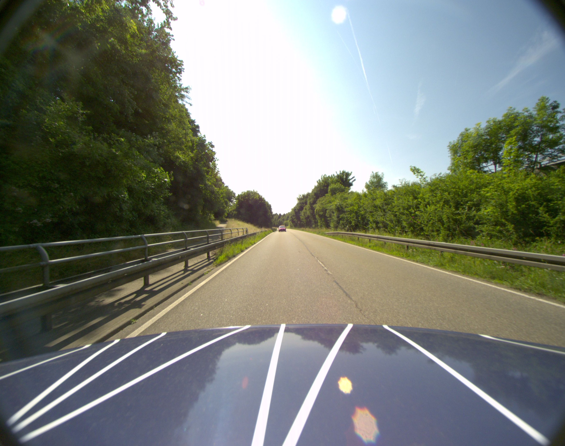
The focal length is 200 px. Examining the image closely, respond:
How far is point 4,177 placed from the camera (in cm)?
464

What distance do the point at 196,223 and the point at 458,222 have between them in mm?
23145

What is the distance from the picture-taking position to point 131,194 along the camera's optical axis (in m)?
8.71

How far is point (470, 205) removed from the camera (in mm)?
9152

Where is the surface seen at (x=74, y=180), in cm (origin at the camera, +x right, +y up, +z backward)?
(-583, 124, -555)

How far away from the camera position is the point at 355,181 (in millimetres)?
42574

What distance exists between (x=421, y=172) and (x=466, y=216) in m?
4.94

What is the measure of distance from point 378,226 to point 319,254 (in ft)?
29.6

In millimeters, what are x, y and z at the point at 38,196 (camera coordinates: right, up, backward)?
(-6169, 709, -4992)

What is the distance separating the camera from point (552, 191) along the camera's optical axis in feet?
20.9

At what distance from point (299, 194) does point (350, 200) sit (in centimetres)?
4695

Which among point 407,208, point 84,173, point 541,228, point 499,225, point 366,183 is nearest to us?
point 84,173

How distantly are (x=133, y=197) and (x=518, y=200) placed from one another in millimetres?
16054

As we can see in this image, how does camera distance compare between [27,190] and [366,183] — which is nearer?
[27,190]

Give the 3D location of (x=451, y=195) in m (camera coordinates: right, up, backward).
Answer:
(8.90, 1.59, -10.50)

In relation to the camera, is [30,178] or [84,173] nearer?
[30,178]

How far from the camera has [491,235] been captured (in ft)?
25.2

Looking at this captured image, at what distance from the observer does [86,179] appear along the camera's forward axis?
18.3ft

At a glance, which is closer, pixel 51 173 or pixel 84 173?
pixel 51 173

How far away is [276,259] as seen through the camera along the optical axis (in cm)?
943

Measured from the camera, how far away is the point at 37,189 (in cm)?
491

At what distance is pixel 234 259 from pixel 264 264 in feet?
6.54

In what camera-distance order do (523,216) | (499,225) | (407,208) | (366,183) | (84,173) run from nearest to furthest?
(84,173), (523,216), (499,225), (407,208), (366,183)
